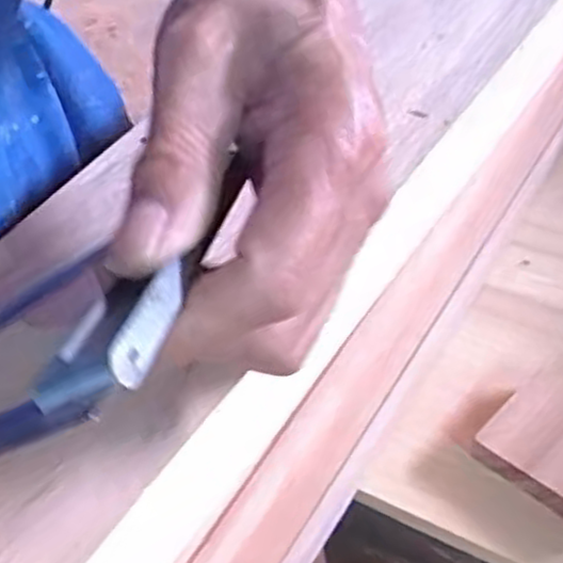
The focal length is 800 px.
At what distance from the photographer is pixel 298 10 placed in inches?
8.25

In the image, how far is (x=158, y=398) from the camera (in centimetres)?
24.8

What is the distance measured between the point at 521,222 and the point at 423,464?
0.233 metres

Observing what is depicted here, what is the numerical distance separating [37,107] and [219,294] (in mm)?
249

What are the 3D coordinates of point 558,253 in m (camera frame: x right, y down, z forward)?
(0.222, -0.022, 0.644)

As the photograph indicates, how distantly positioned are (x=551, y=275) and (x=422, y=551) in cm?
24.7

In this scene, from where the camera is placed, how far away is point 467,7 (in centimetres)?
37.9

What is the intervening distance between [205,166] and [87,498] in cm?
10.4

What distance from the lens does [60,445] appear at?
0.245 metres

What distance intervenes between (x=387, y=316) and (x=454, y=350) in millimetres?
166

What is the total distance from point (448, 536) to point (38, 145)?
1.090ft

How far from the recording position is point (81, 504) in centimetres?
23.0

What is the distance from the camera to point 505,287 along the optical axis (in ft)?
2.035

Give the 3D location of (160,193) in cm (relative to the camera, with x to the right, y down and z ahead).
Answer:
(-2.8, -2.0, 19.3)

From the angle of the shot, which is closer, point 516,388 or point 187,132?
point 187,132

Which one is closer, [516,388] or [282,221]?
[282,221]

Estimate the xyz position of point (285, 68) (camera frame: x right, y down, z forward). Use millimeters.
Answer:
(1, -51, 201)

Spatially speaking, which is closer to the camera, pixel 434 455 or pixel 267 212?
pixel 267 212

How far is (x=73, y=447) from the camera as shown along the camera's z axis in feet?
0.803

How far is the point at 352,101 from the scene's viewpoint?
7.60 inches

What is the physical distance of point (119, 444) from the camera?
0.801ft
